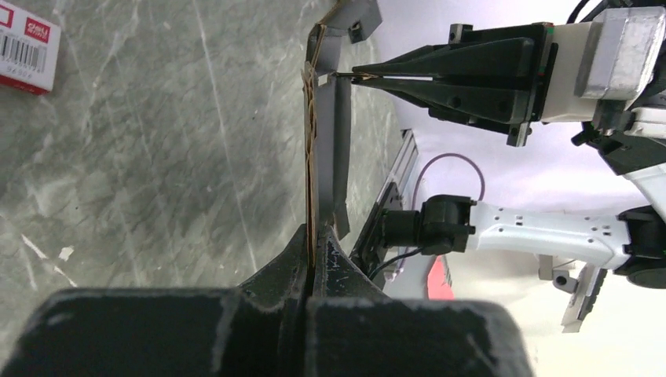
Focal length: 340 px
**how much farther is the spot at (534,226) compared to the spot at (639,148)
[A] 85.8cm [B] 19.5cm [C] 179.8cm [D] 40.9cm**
[B]

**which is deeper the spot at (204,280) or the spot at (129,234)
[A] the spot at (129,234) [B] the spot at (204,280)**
[B]

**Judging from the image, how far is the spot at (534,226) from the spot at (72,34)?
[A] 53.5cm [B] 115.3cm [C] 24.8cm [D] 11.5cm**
[A]

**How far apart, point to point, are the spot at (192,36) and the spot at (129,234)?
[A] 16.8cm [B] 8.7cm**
[A]

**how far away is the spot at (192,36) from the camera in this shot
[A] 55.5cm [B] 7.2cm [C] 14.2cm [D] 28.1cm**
[D]

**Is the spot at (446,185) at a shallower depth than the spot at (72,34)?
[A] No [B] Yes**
[A]

